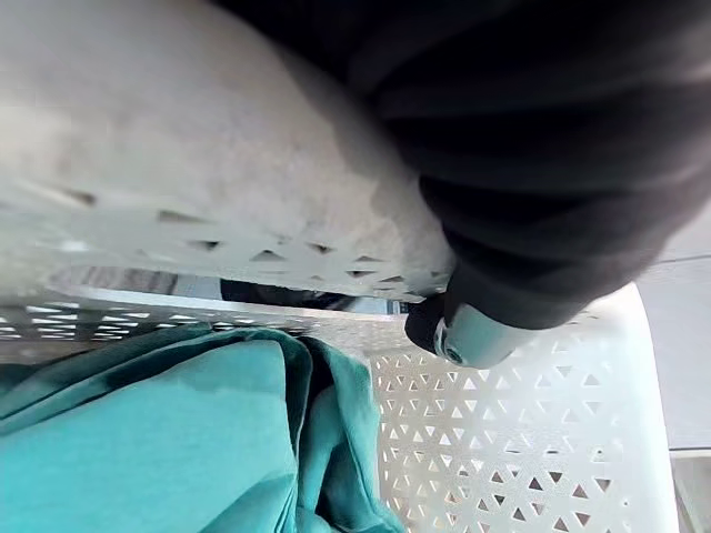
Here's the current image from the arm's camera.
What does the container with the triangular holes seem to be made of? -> White plastic
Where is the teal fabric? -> The teal fabric is in the white basket.
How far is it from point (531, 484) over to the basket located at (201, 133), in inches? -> 7 inches.
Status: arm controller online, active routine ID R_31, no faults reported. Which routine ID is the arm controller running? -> The active routine ID is R_31.
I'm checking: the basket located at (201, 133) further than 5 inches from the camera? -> No.
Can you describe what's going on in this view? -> A white plastic basket with small triangular holes fills much of the view, with a folded teal cloth inside it. A dark, ridged shape, blurry and close to the camera, reaches in from the upper right and ends in a pale tip near the basket's wall.
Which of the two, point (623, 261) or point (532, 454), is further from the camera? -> Point (532, 454).
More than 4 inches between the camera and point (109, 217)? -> No.
